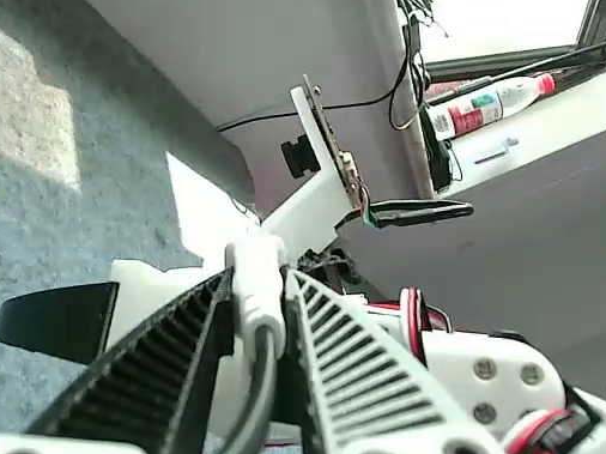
### How much more distant than the white plug at pixel 253,298 is the point at 64,84 (inches)?
10.8

### How far is the point at 5,193 from where the picture was taken (inches)?
11.1

### Any idea how far the point at 144,92 is from the white plug at pixel 253,298 (inches)?
18.7

### depth check: the point at 76,42 vs the point at 241,140, which is farther
point at 241,140

### Distance, the point at 76,42 to the point at 64,84 (inches)?
2.6

### From the viewpoint of this shot, is the point at 313,355 under 2 inches away? Return a boolean.
False

### What's the z-distance of the point at 25,66 from the camera (inches)?
13.9

